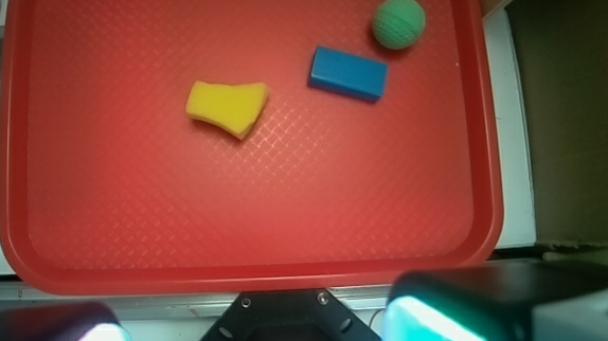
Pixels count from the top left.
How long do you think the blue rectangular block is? I'd say 0.061 m.
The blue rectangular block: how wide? About 0.033 m, judging by the image.
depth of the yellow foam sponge I'd estimate 0.270 m.
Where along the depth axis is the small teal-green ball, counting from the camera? The small teal-green ball sits about 0.268 m away.
